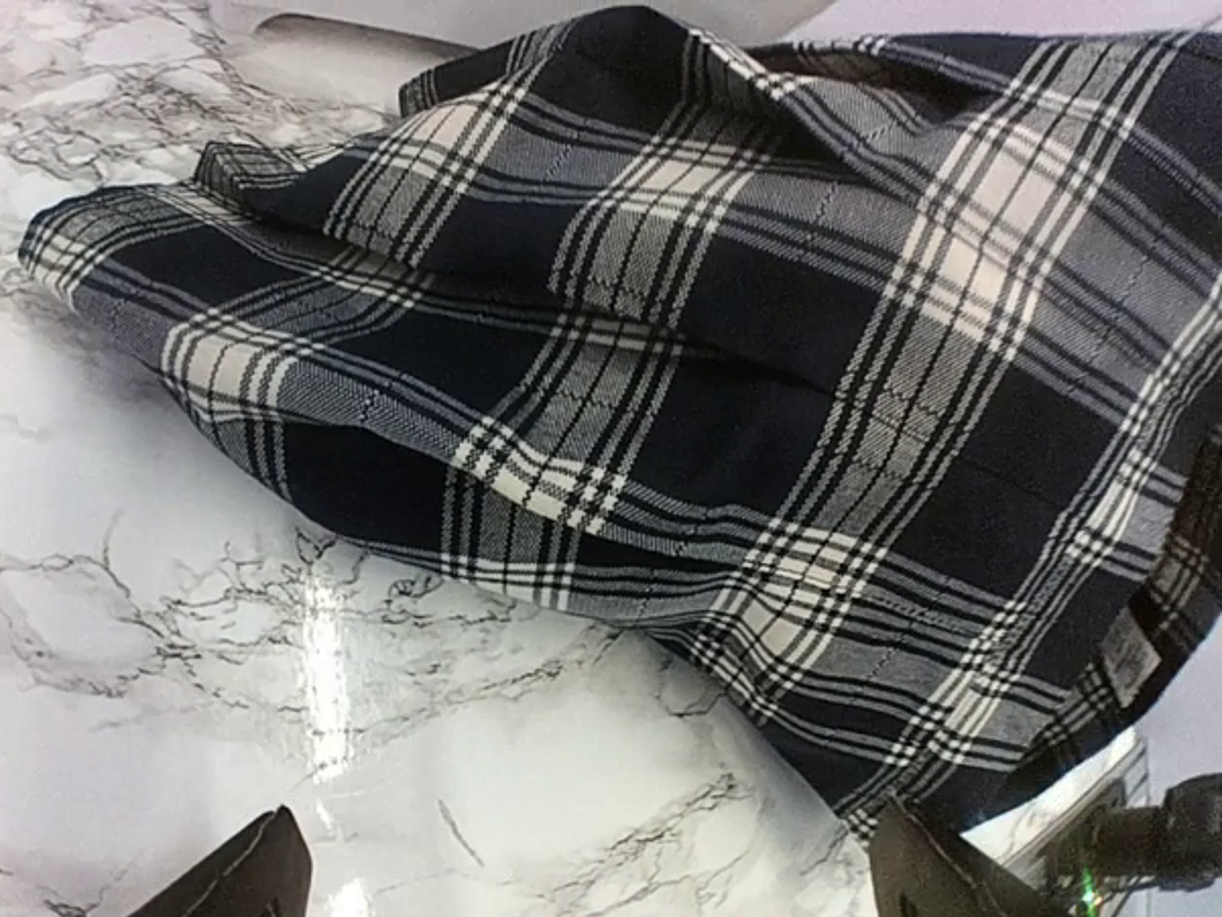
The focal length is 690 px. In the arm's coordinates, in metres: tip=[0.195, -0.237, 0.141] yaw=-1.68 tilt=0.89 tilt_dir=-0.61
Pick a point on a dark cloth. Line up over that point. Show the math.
Dark cloth: pixel (796, 360)
Spot straight below the gripper: (384, 782)
Error right in the image ~ 0.066 m
Error up in the image ~ 0.105 m
Image right, in the arm's axes = (cos(yaw), sin(yaw)) = (cos(-1.68), sin(-1.68)) = (-0.109, -0.994)
Image up, in the arm's axes = (-sin(yaw), cos(yaw)) = (0.994, -0.109)
Move = error right * image right + error up * image up = 0.066 * (-0.109, -0.994) + 0.105 * (0.994, -0.109) = (0.097, -0.077) m
Target = tip + move = (0.195, -0.237) + (0.097, -0.077) = (0.292, -0.314) m
Length of the move = sqrt(0.097**2 + (-0.077)**2) = 0.124 m
Lined up to begin with (within 0.02 m)? 0.124 >= 0.02, so no
